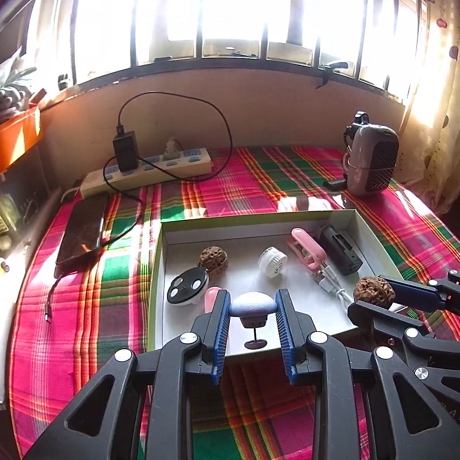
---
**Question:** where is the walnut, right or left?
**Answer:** right

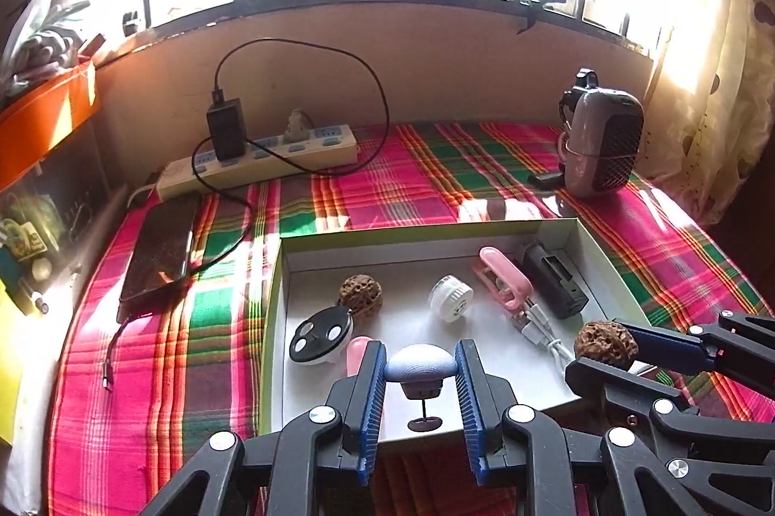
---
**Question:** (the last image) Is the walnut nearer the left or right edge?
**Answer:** right

